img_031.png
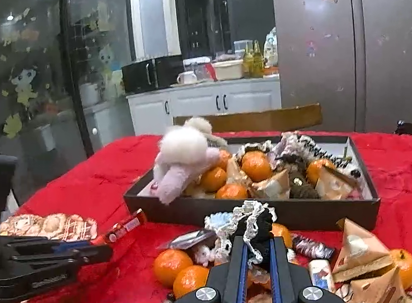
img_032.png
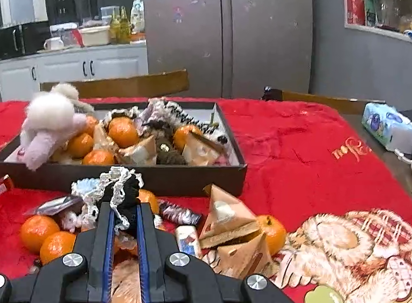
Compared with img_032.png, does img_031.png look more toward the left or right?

Left

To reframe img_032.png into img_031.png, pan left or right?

Left

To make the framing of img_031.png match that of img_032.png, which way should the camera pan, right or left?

Right

